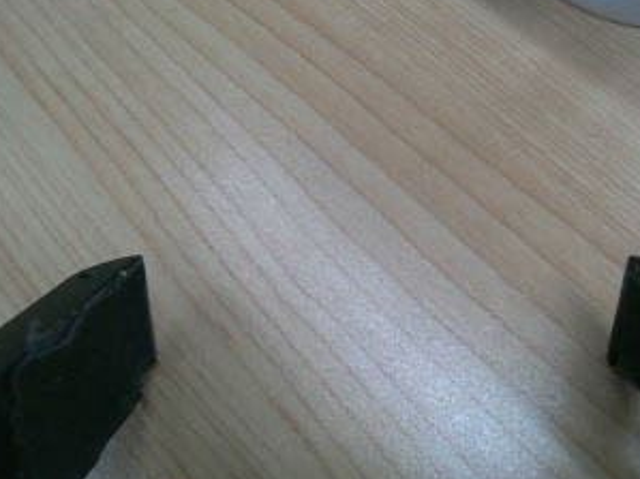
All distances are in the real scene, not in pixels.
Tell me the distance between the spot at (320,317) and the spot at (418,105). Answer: 6.5 centimetres
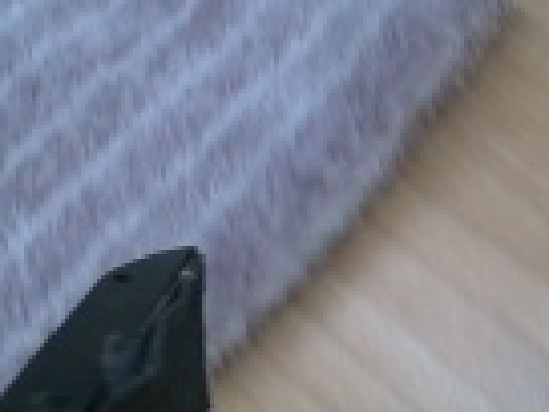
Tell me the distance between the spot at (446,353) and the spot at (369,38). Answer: 5.6 centimetres
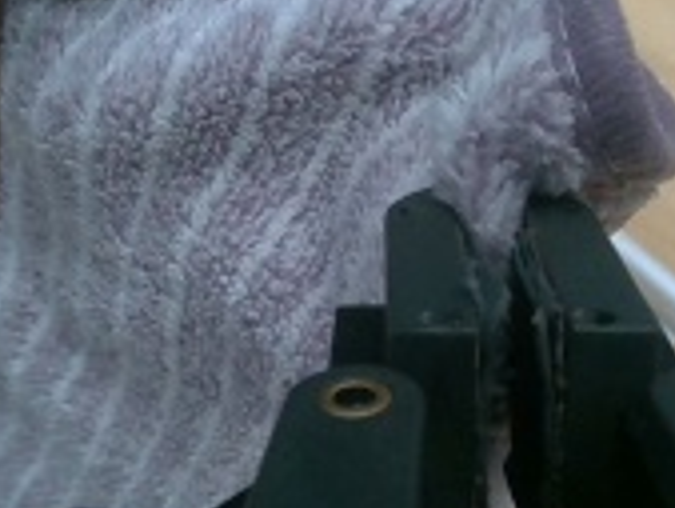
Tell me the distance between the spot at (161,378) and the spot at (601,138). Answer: 9.0 centimetres
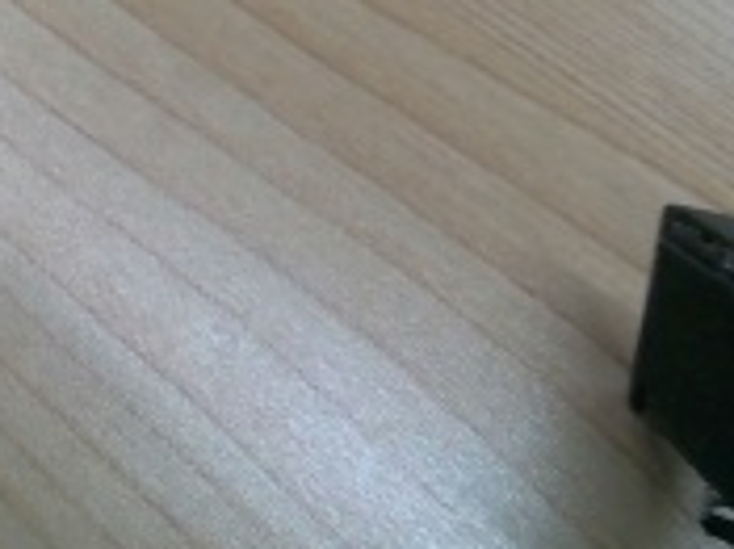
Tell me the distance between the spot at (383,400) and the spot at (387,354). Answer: 0.5 centimetres
